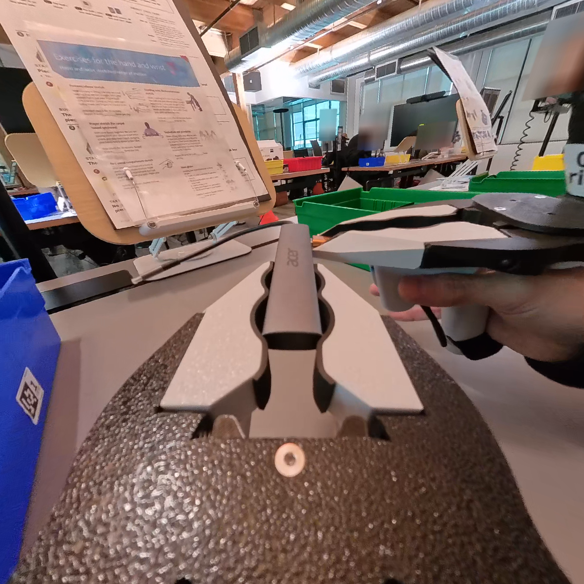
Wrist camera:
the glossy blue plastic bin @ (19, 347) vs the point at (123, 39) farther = The point at (123, 39).
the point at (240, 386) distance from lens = 0.068 m.
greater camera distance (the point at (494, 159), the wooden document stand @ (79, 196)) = The point at (494, 159).
